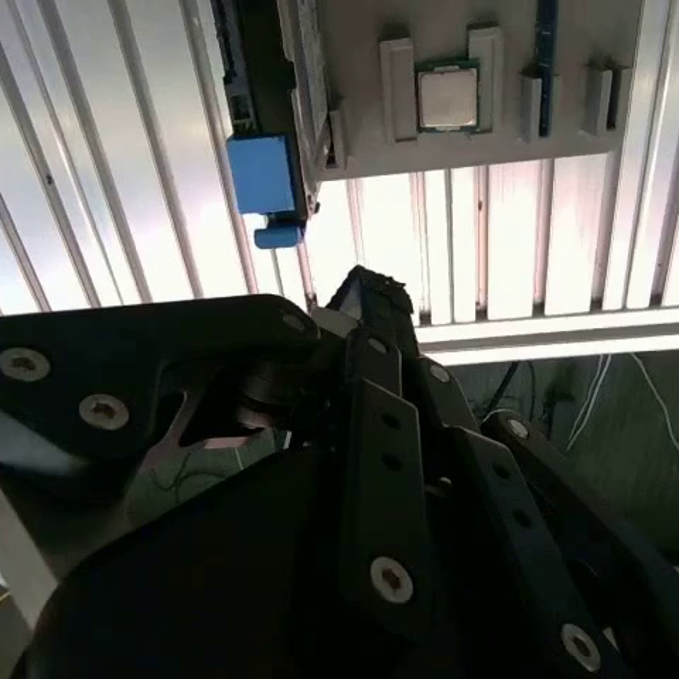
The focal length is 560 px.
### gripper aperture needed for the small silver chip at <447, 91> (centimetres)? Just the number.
3

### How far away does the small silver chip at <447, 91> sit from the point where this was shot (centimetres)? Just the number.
31

